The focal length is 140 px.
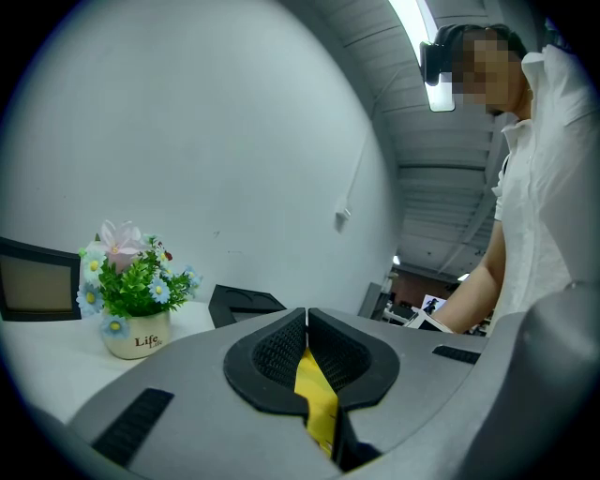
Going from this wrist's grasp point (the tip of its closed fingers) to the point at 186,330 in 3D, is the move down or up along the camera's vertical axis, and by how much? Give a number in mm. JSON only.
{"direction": "down", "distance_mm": 143}

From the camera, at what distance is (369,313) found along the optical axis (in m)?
1.29

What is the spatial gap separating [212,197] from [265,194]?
0.17 meters

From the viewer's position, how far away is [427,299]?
12.184 ft

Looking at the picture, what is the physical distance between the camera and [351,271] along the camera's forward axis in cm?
101.4

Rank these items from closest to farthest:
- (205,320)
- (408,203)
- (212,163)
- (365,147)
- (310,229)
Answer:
(205,320) → (212,163) → (310,229) → (365,147) → (408,203)

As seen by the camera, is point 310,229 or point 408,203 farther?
point 408,203

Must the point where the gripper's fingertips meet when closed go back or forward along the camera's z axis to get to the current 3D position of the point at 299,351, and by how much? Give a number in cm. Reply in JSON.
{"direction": "back", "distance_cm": 2.1}

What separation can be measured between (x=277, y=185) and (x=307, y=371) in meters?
0.58

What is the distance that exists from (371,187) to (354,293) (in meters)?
0.91

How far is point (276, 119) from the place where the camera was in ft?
1.36

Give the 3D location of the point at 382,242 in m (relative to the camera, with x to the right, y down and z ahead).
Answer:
(0.882, 0.030, 1.428)

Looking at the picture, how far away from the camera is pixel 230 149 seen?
13.71 inches

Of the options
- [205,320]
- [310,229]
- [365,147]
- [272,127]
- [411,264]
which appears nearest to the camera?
[205,320]

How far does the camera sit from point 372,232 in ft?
3.85

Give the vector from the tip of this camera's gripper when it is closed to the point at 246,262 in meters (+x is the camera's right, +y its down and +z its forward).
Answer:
(-0.194, 0.026, 0.347)

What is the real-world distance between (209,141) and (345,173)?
26.56 inches

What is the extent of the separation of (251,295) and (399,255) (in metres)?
4.95

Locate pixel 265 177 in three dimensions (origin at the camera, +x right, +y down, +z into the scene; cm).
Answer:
(-11.9, -20.9, 44.7)

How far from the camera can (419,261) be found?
3838 millimetres

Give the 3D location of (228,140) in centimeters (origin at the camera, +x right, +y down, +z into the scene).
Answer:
(-21.3, -29.1, 33.7)

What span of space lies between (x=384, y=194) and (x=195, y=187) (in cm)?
147.9

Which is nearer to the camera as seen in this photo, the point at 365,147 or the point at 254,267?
the point at 254,267

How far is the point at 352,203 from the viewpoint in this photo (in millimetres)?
841

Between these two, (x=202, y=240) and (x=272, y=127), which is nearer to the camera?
(x=202, y=240)

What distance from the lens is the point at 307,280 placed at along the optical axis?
68.7 cm

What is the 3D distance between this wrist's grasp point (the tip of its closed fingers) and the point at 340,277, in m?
0.87
